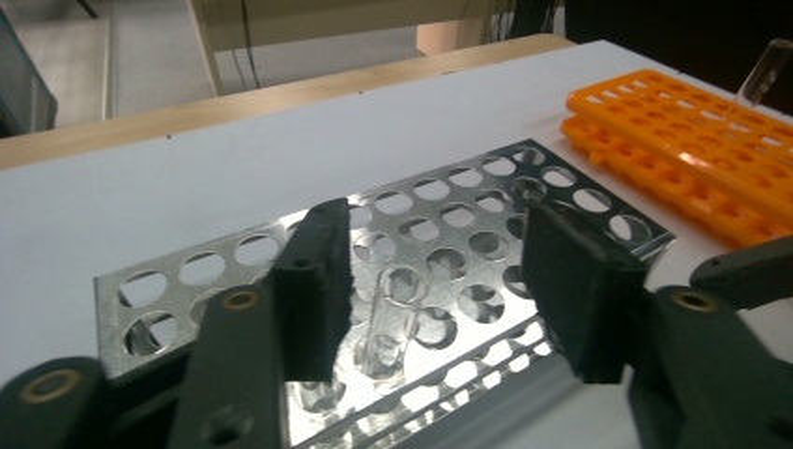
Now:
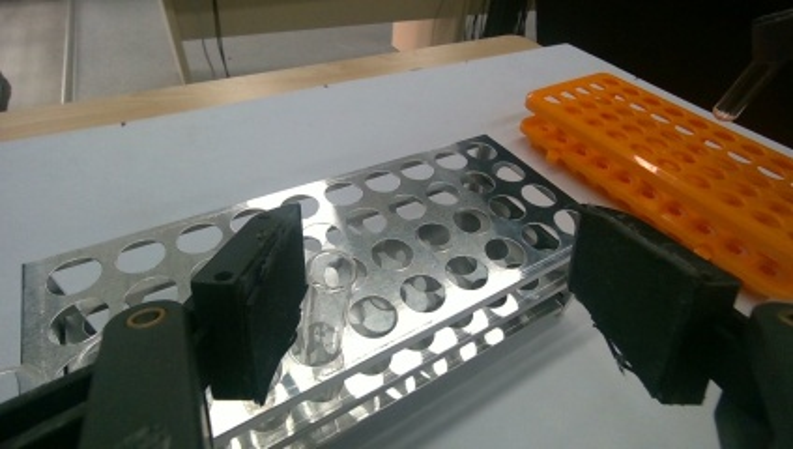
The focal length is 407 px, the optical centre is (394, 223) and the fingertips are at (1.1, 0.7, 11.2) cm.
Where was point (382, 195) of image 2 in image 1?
[432, 203]
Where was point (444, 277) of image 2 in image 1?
[502, 287]
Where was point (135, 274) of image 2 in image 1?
[198, 286]
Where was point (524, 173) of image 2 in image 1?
[575, 177]
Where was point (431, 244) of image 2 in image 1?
[483, 252]
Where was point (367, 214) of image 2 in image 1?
[414, 221]
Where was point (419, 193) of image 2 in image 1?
[469, 200]
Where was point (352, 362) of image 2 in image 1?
[413, 375]
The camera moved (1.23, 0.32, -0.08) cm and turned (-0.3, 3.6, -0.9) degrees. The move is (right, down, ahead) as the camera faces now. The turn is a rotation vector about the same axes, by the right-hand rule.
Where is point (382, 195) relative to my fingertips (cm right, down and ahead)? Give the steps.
Same point in image 1: (432, 203)
Lens distortion: small
Without the rotation = (432, 203) rotated by (0.3, -3.6, 0.9) degrees = (407, 201)
Shift in x = 407 − 382 = 25 px
Pixels from centre = 407 − 394 = 13 px
Depth = (focal length × move right − pixels from centre × move ahead) / shift = (407 × 1.23 − 13 × (-0.08)) / 25 = (500.61 − (-1.04)) / 25 = 501.65 / 25 = 20.1 cm
Right of the camera = (x − centre x) × depth / focal length = (382 − 394) × 20.1 / 407 = -0.6 cm
Down from the camera = (y − centre y) × depth / focal length = (195 − 223) × 20.1 / 407 = -1.4 cm
From the fingertips = (right, down, depth) − fingertips = (-0.6, -1.4, 20.1) − (1.1, 0.7, 11.2) = (-1.7, -2.1, 8.9) cm
Between the fingers? no
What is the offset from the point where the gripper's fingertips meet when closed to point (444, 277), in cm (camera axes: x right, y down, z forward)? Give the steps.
Same point in image 1: (502, 287)
Lens distortion: small
Without the rotation = (502, 287) rotated by (0.3, -3.6, 0.9) degrees = (474, 285)
Shift in x = 474 − 444 = 30 px
Pixels from centre = 474 − 394 = 80 px
Depth = (focal length × move right − pixels from centre × move ahead) / shift = (407 × 1.23 − 80 × (-0.08)) / 30 = (500.61 − (-6.4)) / 30 = 507.01 / 30 = 16.9 cm
Right of the camera = (x − centre x) × depth / focal length = (444 − 394) × 16.9 / 407 = 2.1 cm
Down from the camera = (y − centre y) × depth / focal length = (277 − 223) × 16.9 / 407 = 2.2 cm
From the fingertips = (right, down, depth) − fingertips = (2.1, 2.2, 16.9) − (1.1, 0.7, 11.2) = (1.0, 1.5, 5.7) cm
Between the fingers? no
